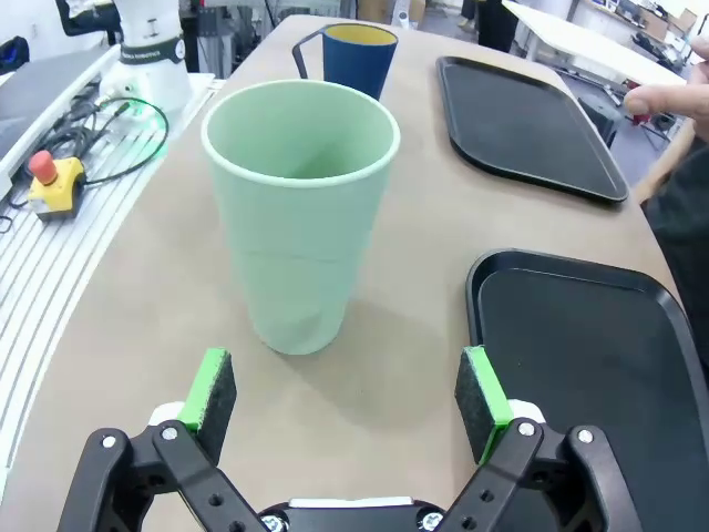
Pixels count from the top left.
depth order the dark blue mug near (357, 57) vs the red stop button near (44, 171) - farther: red stop button
nearer of the tumbler near (300, 212) and the point at (515, 92): tumbler near (300, 212)
depth to the point at (599, 251) (cm): 38
estimated depth of the point at (278, 381) (cm): 26
